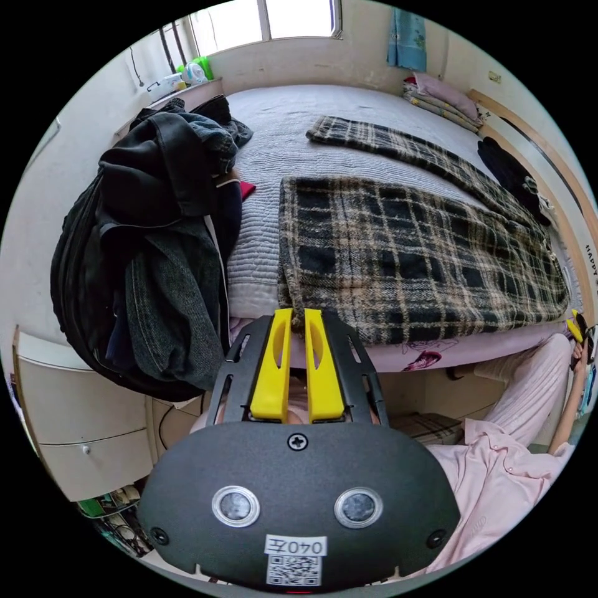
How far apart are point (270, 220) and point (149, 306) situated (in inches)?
7.84

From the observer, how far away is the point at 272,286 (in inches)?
8.51

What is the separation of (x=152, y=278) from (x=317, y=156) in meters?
0.392

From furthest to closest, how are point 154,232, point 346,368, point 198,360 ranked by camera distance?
point 198,360 > point 154,232 > point 346,368

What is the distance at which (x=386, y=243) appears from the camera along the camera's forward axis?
215mm

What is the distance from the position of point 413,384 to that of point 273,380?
33.45 inches

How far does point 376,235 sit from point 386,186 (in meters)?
0.104

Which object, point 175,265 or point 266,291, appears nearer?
point 175,265

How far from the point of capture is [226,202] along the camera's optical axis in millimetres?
218

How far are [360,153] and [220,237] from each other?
37.3 cm

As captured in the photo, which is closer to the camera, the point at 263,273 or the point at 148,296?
the point at 148,296

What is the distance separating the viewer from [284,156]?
12.22 inches

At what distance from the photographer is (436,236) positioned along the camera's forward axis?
8.65 inches

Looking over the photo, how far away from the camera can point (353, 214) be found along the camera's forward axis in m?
0.223

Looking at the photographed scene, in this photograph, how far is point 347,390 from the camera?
0.068 meters

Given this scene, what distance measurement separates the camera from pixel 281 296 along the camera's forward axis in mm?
202

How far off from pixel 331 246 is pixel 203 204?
0.162 meters

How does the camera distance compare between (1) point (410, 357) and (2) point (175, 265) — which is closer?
(2) point (175, 265)

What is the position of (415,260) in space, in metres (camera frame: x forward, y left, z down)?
(0.210, -0.155, -0.060)

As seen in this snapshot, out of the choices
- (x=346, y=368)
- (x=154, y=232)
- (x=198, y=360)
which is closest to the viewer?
(x=346, y=368)

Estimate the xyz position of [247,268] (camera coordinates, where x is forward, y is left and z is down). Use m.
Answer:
(0.224, 0.075, -0.047)

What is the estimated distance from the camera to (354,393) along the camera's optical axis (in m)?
0.067

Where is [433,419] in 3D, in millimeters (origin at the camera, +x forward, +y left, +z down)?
(424, -448, 399)
